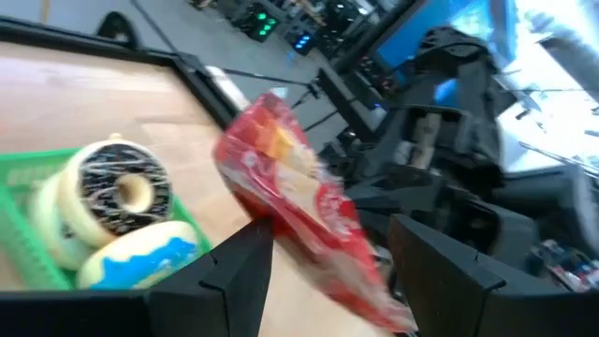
Please report the distance between the lens and pixel <241, 65>. Measure in m. -> 3.53
Is pixel <83, 42> less than 0.7 metres out from the lens? -> Yes
distance from camera to pixel <180, 180>? Measure in m. -> 0.38
Is the camera more than 8 metres away from pixel <193, 26>? -> No
Measured from the camera, is pixel <21, 244> farther than pixel <557, 54>? -> No
